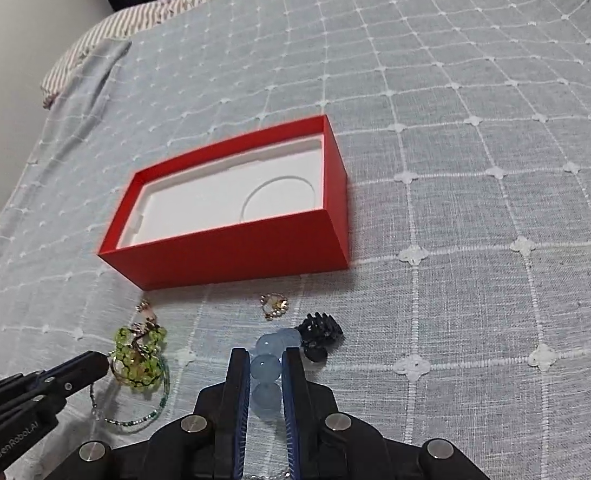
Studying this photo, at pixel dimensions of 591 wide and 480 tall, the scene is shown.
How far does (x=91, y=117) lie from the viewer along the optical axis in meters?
0.677

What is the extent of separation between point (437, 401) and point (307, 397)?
9.3 cm

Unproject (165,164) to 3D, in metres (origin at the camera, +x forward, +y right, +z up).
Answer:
(0.266, -0.110, 0.067)

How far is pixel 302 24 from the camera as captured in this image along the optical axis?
557 millimetres

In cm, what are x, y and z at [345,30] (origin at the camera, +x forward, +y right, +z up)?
(48.4, 9.1, 36.0)

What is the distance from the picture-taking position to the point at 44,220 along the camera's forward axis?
0.465 meters

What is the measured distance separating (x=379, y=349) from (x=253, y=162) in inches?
6.20

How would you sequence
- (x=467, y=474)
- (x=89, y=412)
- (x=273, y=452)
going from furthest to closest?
(x=89, y=412), (x=273, y=452), (x=467, y=474)

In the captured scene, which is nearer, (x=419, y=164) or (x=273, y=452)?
(x=273, y=452)

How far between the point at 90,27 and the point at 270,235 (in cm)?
251.6

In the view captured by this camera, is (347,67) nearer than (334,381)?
No

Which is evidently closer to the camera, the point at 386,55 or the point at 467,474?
the point at 467,474

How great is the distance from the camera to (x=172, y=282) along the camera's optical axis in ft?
0.797

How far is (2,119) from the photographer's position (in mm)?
1090

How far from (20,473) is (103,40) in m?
1.074

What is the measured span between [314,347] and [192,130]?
35.0 centimetres

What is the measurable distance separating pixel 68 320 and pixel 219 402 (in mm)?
284

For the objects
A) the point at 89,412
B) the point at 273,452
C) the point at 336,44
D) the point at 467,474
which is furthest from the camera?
the point at 336,44

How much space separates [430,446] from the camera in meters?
0.059

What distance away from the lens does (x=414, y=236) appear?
204mm

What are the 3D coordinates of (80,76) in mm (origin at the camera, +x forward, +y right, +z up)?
(744, -610, 504)

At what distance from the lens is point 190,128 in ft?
1.388

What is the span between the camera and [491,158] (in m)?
0.223
